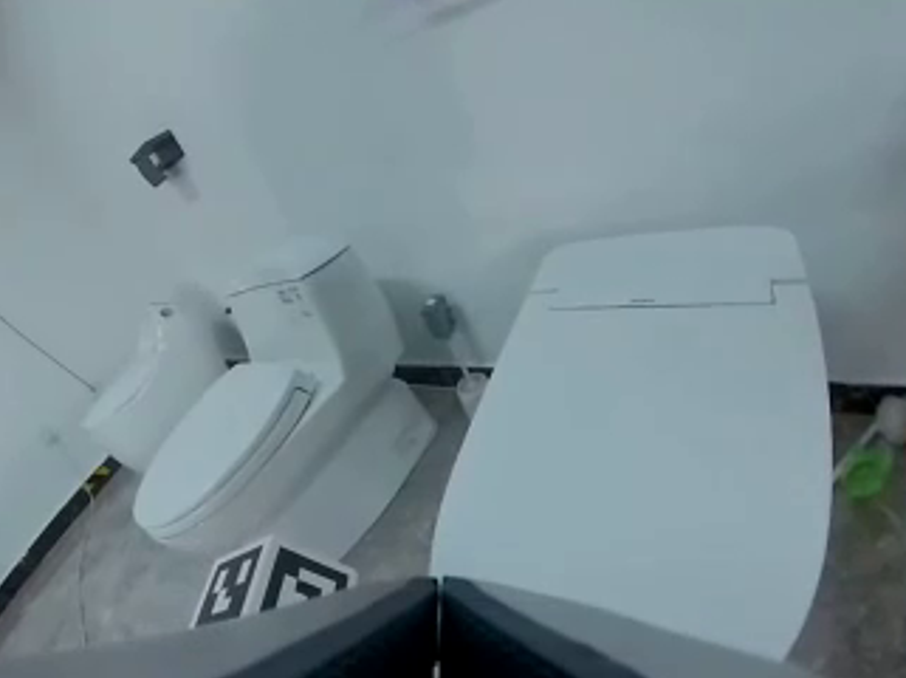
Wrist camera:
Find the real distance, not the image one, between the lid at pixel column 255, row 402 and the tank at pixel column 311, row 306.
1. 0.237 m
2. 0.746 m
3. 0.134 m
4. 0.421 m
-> 1
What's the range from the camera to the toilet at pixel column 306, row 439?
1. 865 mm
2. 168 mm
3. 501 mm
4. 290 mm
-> 1
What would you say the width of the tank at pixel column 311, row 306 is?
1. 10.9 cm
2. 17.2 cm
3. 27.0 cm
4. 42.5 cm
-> 3
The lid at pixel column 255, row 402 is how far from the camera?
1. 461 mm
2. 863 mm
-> 2
